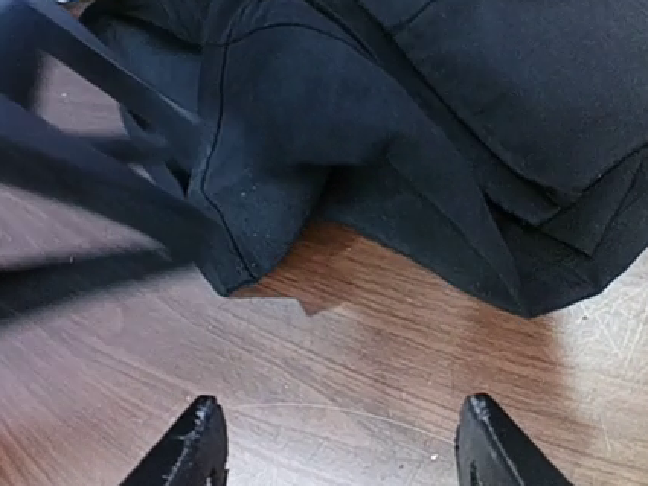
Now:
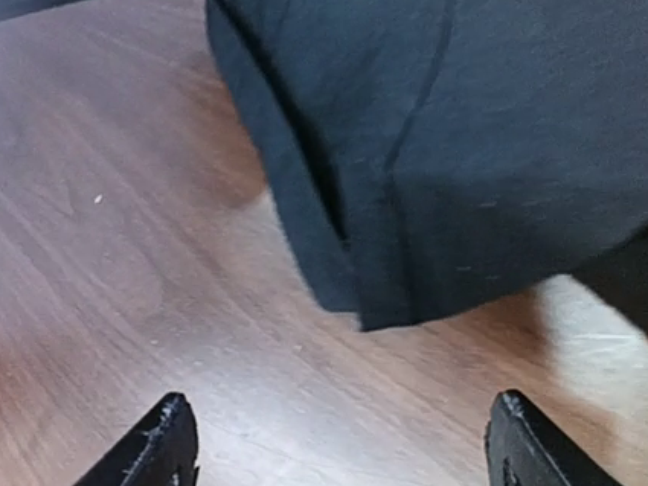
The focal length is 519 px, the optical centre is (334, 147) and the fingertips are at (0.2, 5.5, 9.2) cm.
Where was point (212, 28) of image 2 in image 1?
[126, 122]
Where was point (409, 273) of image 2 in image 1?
[237, 248]
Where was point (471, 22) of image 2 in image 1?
[231, 96]
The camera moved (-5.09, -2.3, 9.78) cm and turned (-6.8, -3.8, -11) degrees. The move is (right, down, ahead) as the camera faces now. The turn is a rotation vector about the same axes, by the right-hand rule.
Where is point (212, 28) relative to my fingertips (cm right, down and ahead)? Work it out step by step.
In image 1: (126, 122)
Lens distortion: too large to triangulate
Depth ≈ 23.6 cm
Right of the camera ≈ -5.7 cm
Down from the camera ≈ -5.7 cm
From the fingertips = (right, down, depth) − fingertips = (-5.7, -5.7, 23.6) − (0.2, 5.5, 9.2) = (-5.9, -11.2, 14.4) cm
Is that point where the fingertips would close? no
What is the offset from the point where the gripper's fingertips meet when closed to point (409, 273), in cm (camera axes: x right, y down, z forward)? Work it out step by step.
In image 1: (237, 248)
Lens distortion: small
With the camera's turn undone = (237, 248) rotated by (6.8, 3.8, 11) degrees = (262, 168)
Disparity in x = 262 − 409 = -147 px
Pixels from centre = 262 − 334 = -72 px
Depth = (focal length × move right − pixels from centre × move ahead) ÷ disparity = (519 × (-5.09) − (-72) × 9.78) ÷ (-147) = (-2641.71 − (-704.16)) ÷ (-147) = -1937.55 ÷ (-147) = 13.2 cm
Right of the camera = (x − centre x) × depth ÷ focal length = (409 − 334) × 13.2 ÷ 519 = 1.9 cm
Down from the camera = (y − centre y) × depth ÷ focal length = (273 − 147) × 13.2 ÷ 519 = 3.2 cm
From the fingertips = (right, down, depth) − fingertips = (1.9, 3.2, 13.2) − (0.2, 5.5, 9.2) = (1.7, -2.3, 4.0) cm
Is that point where the fingertips would close? no
